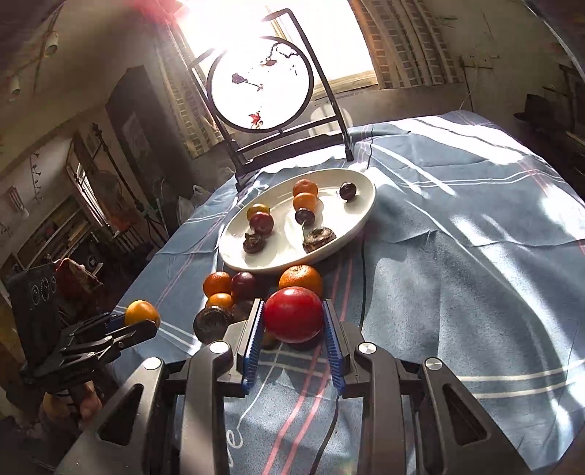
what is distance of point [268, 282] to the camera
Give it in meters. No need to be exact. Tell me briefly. 0.27 m.
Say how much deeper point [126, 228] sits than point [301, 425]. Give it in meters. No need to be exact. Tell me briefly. 2.24 m behind.
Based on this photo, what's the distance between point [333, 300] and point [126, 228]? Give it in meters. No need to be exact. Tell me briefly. 3.13 m
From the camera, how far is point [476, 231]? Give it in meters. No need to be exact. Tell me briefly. Point [476, 231] sits about 0.20 m away.
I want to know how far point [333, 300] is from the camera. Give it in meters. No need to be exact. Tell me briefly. It's about 0.22 m away.
